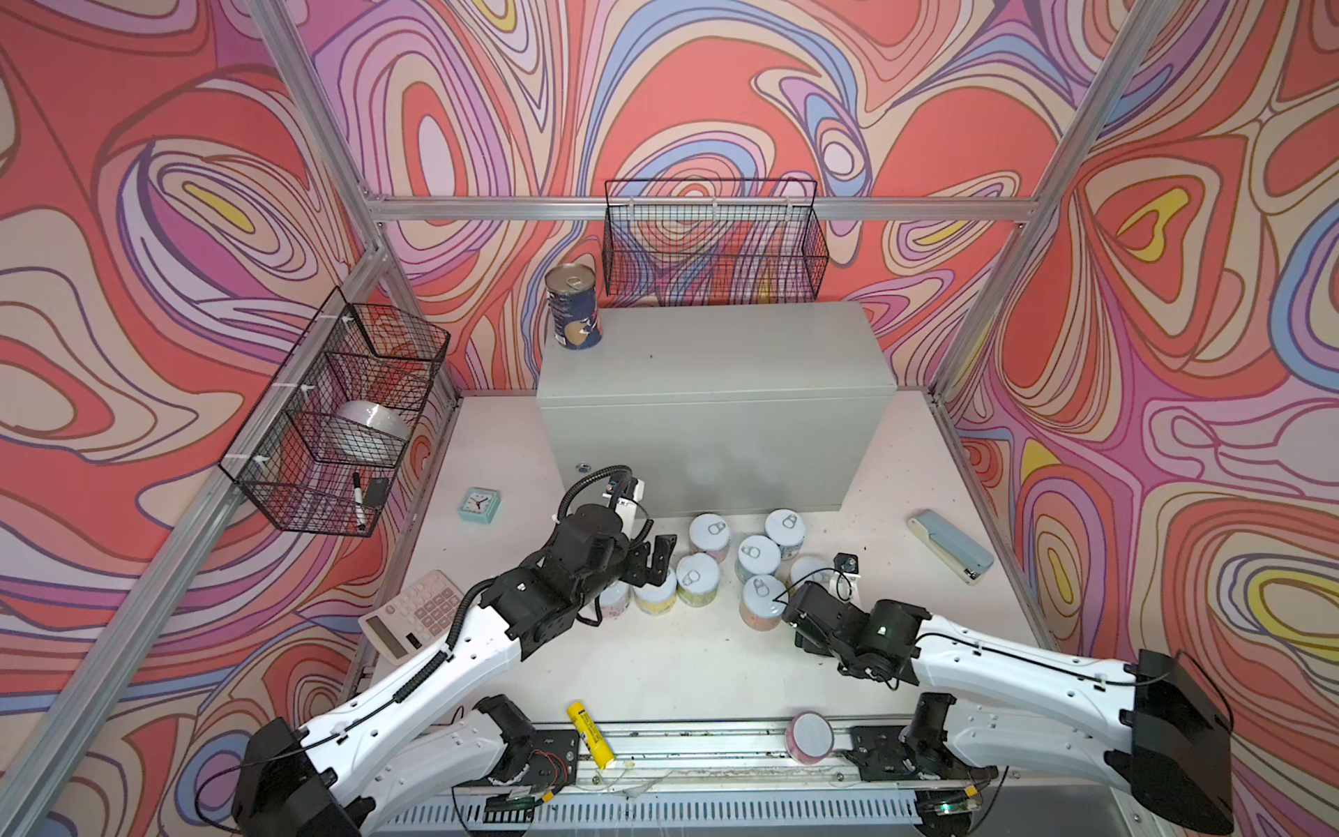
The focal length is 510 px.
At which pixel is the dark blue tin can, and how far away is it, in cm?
(571, 287), 73.4 cm
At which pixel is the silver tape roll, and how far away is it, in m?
(369, 430), 0.713 m
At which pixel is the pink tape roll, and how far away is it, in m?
(810, 736), 0.728 m
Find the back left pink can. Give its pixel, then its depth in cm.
(709, 533), 92.9 cm
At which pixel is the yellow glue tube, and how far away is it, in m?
(602, 755), 0.739 m
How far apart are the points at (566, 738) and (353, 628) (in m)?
0.392
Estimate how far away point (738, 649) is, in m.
0.860
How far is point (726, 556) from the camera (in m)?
0.958
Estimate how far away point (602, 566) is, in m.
0.593
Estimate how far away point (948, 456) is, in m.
1.133
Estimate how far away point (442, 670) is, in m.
0.467
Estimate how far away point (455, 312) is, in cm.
109.6
